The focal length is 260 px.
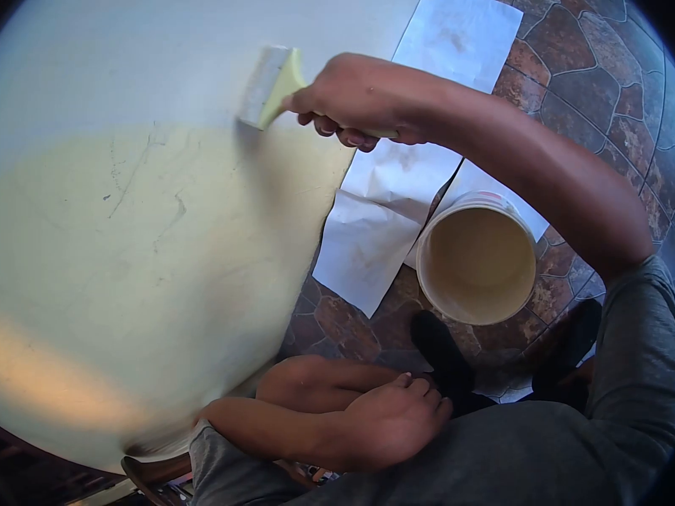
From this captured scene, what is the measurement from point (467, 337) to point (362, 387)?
13.87 inches

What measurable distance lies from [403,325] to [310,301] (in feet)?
1.012

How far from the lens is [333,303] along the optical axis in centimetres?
74.8

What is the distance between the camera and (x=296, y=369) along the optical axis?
340mm

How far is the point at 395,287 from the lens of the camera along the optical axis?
24.25 inches

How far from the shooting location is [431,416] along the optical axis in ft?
0.677

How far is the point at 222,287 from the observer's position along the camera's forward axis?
1.506ft

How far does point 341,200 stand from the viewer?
604mm

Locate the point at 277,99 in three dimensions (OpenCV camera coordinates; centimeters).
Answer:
(-5.7, -14.9, 21.4)

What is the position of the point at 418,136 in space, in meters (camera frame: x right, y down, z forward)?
(0.058, -0.083, 0.165)

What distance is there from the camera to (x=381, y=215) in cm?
55.8

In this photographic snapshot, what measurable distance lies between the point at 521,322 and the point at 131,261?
724 millimetres

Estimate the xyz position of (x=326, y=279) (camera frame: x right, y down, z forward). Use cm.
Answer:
(-3.2, 7.3, 72.6)

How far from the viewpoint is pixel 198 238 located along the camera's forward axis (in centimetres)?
34.3

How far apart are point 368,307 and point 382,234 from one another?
213 mm

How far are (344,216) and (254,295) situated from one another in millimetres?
285

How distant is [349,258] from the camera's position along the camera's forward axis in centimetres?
65.6
